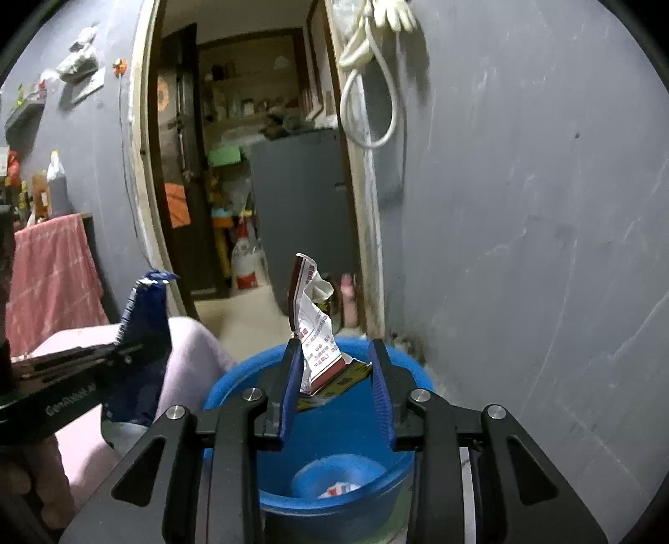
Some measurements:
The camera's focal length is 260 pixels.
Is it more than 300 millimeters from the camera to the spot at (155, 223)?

Yes

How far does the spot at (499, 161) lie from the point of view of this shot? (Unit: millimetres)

365 millimeters

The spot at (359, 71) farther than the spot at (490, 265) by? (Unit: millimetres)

77 millimeters

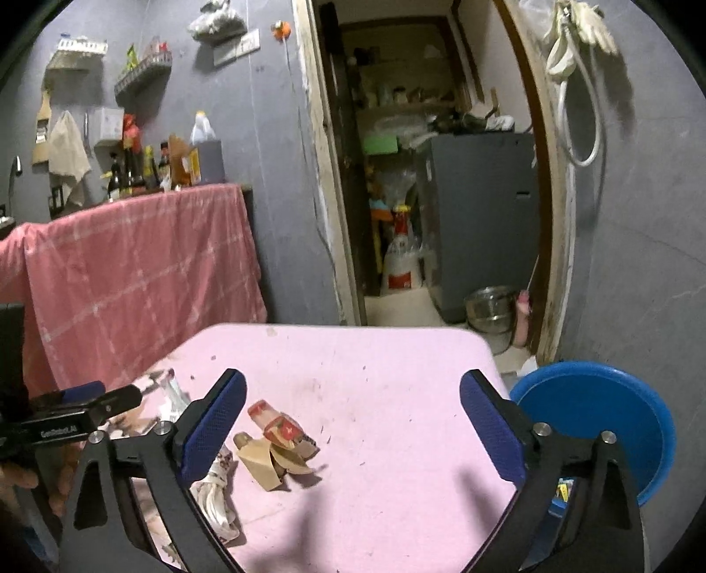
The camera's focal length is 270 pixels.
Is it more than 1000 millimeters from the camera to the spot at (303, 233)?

No

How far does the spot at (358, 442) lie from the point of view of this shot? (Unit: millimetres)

191 millimeters

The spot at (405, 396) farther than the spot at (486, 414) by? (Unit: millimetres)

154 millimeters

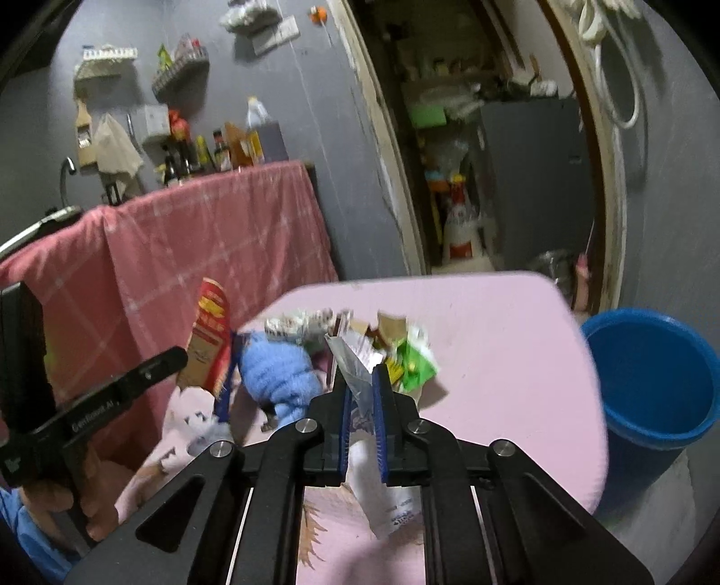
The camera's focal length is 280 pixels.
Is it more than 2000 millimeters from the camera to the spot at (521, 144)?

No

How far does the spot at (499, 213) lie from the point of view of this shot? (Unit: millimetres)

1010 millimeters

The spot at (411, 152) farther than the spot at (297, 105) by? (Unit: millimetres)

695 millimeters

